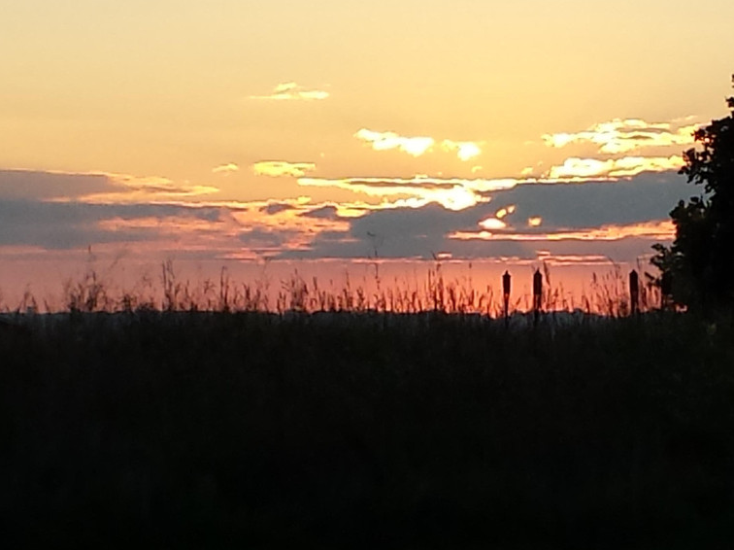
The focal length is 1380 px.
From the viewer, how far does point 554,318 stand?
15.7m

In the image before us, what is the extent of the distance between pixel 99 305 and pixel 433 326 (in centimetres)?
404

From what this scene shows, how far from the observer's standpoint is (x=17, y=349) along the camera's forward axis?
15100mm

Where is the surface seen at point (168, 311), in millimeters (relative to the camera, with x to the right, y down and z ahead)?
(-2272, 417, 15893)

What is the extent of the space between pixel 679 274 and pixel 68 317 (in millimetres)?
25243

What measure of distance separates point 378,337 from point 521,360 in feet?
5.26

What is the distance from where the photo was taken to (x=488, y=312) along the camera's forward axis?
616 inches

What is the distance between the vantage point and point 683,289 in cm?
3716

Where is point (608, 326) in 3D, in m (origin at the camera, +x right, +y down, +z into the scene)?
(2.68, 0.58, 15.26)

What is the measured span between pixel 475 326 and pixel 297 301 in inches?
85.3

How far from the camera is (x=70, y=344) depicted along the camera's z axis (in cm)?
1522

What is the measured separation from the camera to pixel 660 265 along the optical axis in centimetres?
3610

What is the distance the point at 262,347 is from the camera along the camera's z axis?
1502 cm

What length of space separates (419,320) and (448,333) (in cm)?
45

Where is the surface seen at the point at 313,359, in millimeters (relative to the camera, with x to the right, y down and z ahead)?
(-571, 892, 14685)

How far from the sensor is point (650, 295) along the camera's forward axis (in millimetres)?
16657

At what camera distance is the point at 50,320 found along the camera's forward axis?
628 inches
